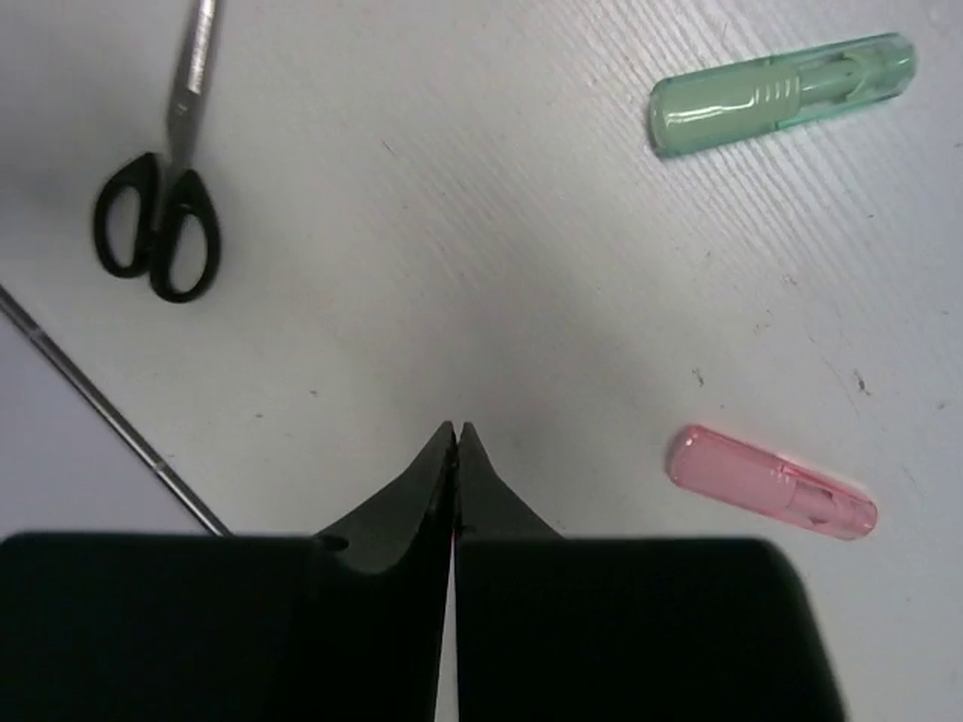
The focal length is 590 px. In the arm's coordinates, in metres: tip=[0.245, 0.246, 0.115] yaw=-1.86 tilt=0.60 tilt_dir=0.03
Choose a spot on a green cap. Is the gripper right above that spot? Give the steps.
Green cap: pixel (707, 109)
Going straight down, the gripper lands at: (522, 328)
Gap right in the picture ≈ 0.065 m
Gap up in the picture ≈ 0.086 m
Picture right, in the arm's axes = (cos(yaw), sin(yaw)) = (cos(-1.86), sin(-1.86)) = (-0.285, -0.958)
Picture up, in the arm's axes = (-sin(yaw), cos(yaw)) = (0.958, -0.285)
Move = gap right × picture right + gap up × picture up = 0.065 × (-0.285, -0.958) + 0.086 × (0.958, -0.285) = (0.064, -0.087) m
Target = tip + move = (0.245, 0.246) + (0.064, -0.087) = (0.309, 0.159) m
Distance to move = √(0.064² + (-0.087)²) = 0.108 m
Lined up (within 0.02 m)? 0.108 ≥ 0.02, so no
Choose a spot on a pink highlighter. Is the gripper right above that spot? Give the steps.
Pink highlighter: pixel (713, 465)
Going straight down, the gripper lands at: (522, 328)
Gap right in the picture ≈ 0.084 m
Gap up in the picture ≈ -0.051 m
Picture right, in the arm's axes = (cos(yaw), sin(yaw)) = (cos(-1.86), sin(-1.86)) = (-0.285, -0.958)
Picture up, in the arm's axes = (-sin(yaw), cos(yaw)) = (0.958, -0.285)
Move = gap right × picture right + gap up × picture up = 0.084 × (-0.285, -0.958) + (-0.051) × (0.958, -0.285) = (-0.073, -0.066) m
Target = tip + move = (0.245, 0.246) + (-0.073, -0.066) = (0.172, 0.180) m
Distance to move = √((-0.073)² + (-0.066)²) = 0.098 m
Lined up (within 0.02 m)? 0.098 ≥ 0.02, so no
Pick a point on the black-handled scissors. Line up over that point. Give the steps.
Black-handled scissors: pixel (172, 194)
Going straight down, the gripper lands at: (522, 328)
Gap right in the picture ≈ -0.160 m
Gap up in the picture ≈ 0.054 m
Picture right, in the arm's axes = (cos(yaw), sin(yaw)) = (cos(-1.86), sin(-1.86)) = (-0.285, -0.958)
Picture up, in the arm's axes = (-sin(yaw), cos(yaw)) = (0.958, -0.285)
Move = gap right × picture right + gap up × picture up = -0.160 × (-0.285, -0.958) + 0.054 × (0.958, -0.285) = (0.097, 0.138) m
Target = tip + move = (0.245, 0.246) + (0.097, 0.138) = (0.342, 0.384) m
Distance to move = √(0.097² + 0.138²) = 0.169 m
Lined up to begin with (within 0.02 m)? 0.169 ≥ 0.02, so no
